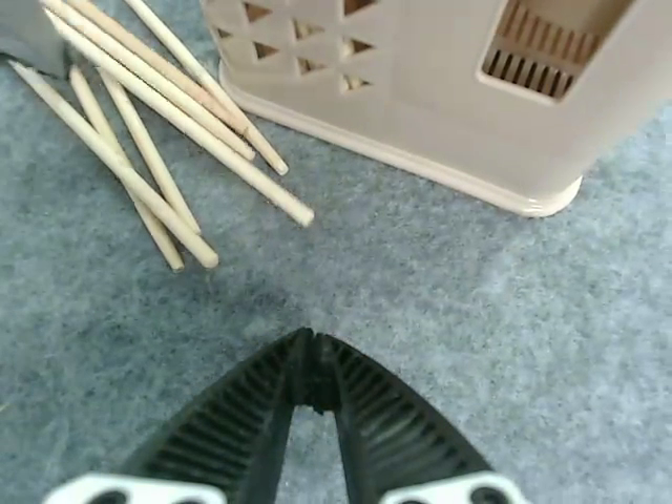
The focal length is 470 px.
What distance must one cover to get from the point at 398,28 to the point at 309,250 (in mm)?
77

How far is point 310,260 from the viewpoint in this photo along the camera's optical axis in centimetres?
16.4

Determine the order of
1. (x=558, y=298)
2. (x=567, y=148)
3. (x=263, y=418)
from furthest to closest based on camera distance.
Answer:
(x=558, y=298), (x=567, y=148), (x=263, y=418)

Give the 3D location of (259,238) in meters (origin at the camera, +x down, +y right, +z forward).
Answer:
(-0.005, -0.031, 0.167)

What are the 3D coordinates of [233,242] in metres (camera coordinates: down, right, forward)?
(-0.004, -0.040, 0.166)

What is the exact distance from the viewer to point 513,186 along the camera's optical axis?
16.5cm

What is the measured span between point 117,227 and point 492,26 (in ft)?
0.441

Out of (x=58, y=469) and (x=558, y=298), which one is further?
(x=558, y=298)

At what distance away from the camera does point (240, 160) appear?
0.170 m

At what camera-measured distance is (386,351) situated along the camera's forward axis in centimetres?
15.5

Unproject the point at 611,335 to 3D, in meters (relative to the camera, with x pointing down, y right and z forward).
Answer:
(0.028, 0.088, 0.159)

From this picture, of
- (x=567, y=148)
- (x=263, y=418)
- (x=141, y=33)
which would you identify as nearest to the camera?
(x=263, y=418)

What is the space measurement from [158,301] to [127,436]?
0.137 ft

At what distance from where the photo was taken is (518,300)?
16.2 centimetres

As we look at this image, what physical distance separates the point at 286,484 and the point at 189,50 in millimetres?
165

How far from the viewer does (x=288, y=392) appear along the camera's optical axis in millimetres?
110

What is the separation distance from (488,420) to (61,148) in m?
0.177

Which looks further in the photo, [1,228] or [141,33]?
[141,33]

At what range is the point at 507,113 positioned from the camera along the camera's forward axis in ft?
0.434

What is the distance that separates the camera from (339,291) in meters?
0.161

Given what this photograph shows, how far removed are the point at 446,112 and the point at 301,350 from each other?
8.1cm

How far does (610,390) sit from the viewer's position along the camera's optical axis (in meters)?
0.153

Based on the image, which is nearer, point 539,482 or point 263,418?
point 263,418
